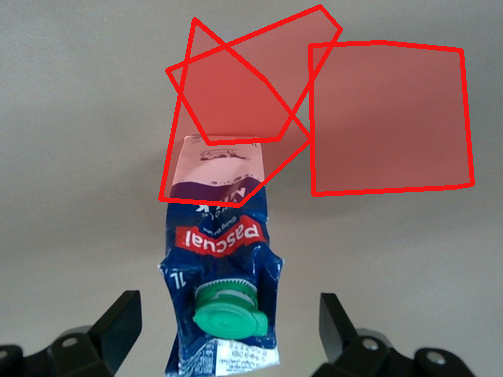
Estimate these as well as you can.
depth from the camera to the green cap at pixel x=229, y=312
0.138 m
